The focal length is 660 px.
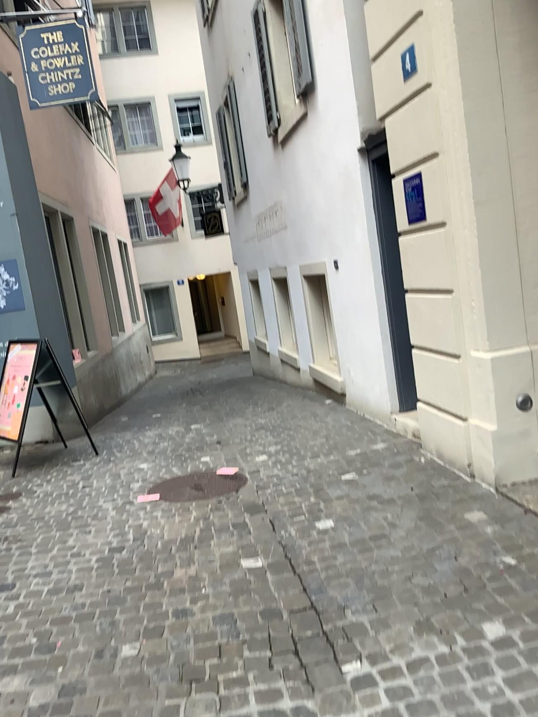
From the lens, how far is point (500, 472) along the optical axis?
3.66 m

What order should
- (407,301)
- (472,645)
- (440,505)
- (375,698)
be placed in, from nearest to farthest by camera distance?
(375,698), (472,645), (440,505), (407,301)

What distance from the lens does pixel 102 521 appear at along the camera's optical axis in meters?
4.05

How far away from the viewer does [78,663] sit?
2530mm

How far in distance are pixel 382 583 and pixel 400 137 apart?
2.59 meters

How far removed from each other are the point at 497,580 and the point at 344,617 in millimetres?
657

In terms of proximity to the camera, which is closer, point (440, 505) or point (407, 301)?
point (440, 505)

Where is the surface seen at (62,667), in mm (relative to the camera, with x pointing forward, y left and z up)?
(2520, 785, -1175)

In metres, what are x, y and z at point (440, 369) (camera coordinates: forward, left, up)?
(3.99, -1.03, -0.07)

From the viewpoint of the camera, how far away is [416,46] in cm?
365

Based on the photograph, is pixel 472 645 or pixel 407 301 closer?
pixel 472 645

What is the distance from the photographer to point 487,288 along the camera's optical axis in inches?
139

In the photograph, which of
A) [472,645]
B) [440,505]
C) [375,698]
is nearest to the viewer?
[375,698]

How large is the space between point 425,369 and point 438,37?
191 cm

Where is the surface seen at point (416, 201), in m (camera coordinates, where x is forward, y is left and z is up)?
(3.98, -0.89, 0.94)

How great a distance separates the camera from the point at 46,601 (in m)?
3.04

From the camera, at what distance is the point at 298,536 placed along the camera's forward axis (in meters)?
3.49

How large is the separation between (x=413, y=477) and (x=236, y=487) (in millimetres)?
1197

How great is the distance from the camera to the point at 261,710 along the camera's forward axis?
219 cm

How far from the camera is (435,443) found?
4.24m

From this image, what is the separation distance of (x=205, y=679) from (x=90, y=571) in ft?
3.86

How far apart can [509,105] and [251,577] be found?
2.70m
